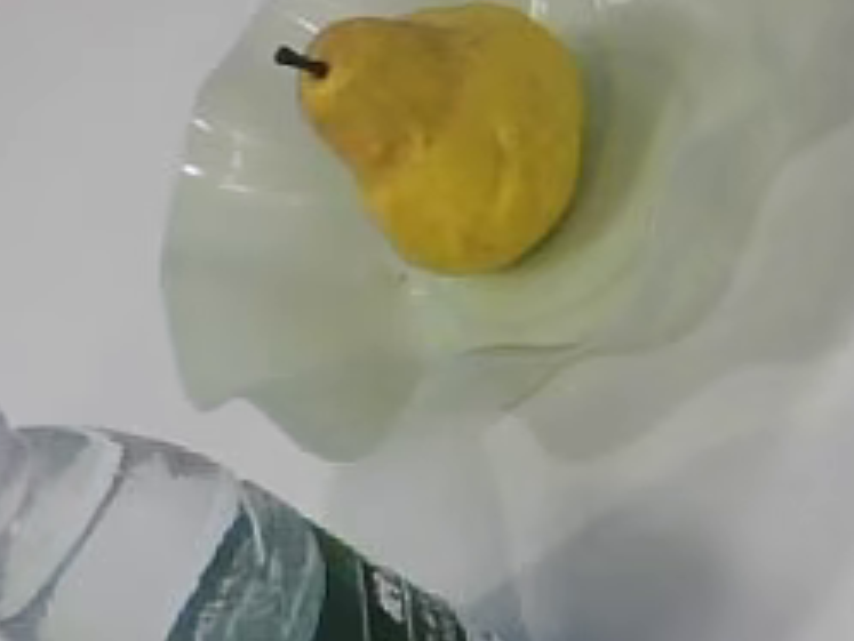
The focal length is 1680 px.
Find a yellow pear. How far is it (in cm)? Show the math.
Location: (454, 121)
Endpoints: (393, 14), (540, 241)
Apparent size = √((540 − 393)² + (241 − 14)²) = 270 px
True size ≈ 7.2 cm
Depth = focal length × true size / apparent size = 1680 × 7.2 / 270 = 44.8 cm
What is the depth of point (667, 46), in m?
0.479
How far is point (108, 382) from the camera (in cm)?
61.0
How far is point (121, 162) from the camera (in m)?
0.669
